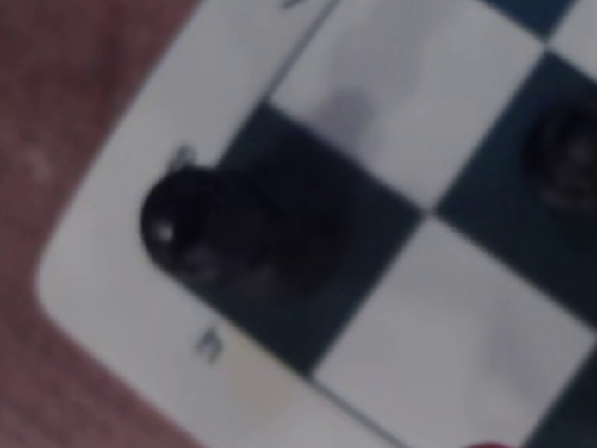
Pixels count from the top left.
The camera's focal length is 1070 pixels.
### Tell me the distance from the camera to the point at <68, 99>. Measure in millimetres. Digits only.
201

### What's the distance to the point at <359, 364> from the camera position? Measure in millimetres. Digits only.
186

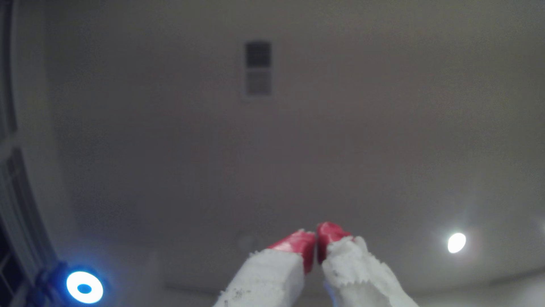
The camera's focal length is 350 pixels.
### Tell me the distance from the camera to the point at <325, 212>. Measure in millimetres. Digits only.
803

### What's the distance to the point at <325, 212> from the camera position? Measure in millimetres. Digits only.
802

